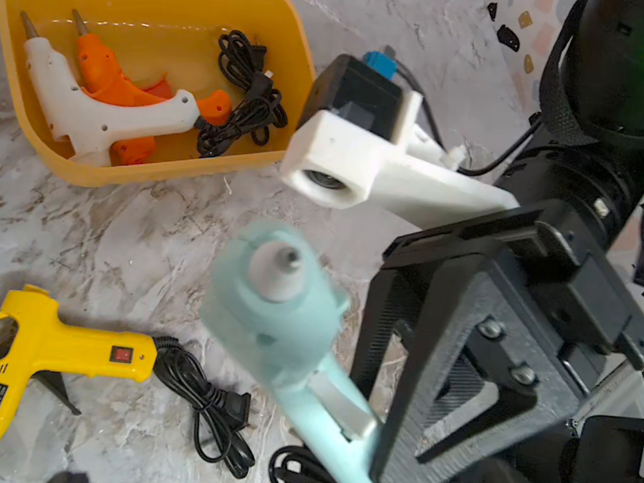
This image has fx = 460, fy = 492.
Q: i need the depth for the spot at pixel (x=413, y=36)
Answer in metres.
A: 0.597 metres
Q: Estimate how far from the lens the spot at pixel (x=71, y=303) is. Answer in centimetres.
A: 33.6 centimetres
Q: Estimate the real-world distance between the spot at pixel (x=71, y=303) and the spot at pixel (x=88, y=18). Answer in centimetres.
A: 22.2 centimetres
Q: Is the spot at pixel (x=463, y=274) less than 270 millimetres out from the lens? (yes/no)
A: yes
